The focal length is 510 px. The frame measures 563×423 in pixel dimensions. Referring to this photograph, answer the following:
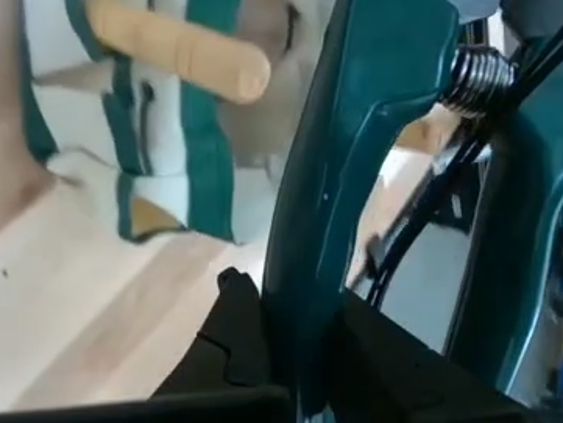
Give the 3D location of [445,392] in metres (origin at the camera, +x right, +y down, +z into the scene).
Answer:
(0.020, 0.022, 0.061)

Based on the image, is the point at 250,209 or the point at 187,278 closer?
the point at 250,209

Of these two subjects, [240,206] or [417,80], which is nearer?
[417,80]

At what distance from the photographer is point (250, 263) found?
44.3 centimetres

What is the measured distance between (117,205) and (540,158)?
17.4cm

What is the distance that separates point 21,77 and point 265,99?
13.2cm

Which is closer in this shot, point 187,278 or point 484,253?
point 484,253

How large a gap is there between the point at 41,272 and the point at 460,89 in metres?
0.28

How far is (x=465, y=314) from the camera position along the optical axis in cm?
9.9

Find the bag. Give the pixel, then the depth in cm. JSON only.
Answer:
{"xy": [147, 110], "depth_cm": 20.0}

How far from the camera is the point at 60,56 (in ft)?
0.72

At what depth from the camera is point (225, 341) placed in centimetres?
7.4

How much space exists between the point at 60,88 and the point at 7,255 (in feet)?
0.36

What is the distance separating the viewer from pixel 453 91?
9.1 centimetres

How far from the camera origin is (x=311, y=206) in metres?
0.09

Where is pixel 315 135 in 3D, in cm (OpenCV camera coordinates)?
(0.6, -1.3, 8.7)

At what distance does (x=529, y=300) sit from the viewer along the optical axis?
94 millimetres

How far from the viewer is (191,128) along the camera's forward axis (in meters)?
0.20
